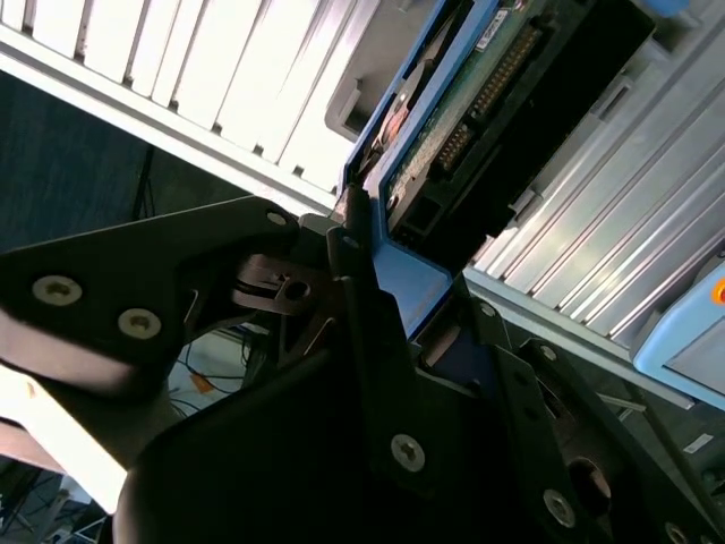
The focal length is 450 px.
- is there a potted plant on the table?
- no, there's no plant
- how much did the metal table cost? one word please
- unknown
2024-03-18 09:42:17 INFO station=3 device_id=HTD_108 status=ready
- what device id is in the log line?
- the device id in the log is HTD_108.
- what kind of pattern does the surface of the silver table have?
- parallel straight grooves
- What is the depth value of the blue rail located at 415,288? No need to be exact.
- 14cm
